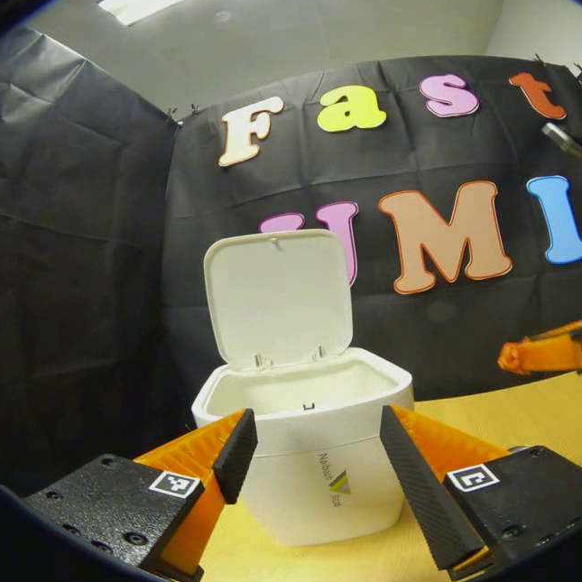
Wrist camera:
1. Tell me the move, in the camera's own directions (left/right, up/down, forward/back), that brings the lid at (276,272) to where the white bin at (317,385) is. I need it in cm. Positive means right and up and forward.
+4.9, -16.7, +0.3
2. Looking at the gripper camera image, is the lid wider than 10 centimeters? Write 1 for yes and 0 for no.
1
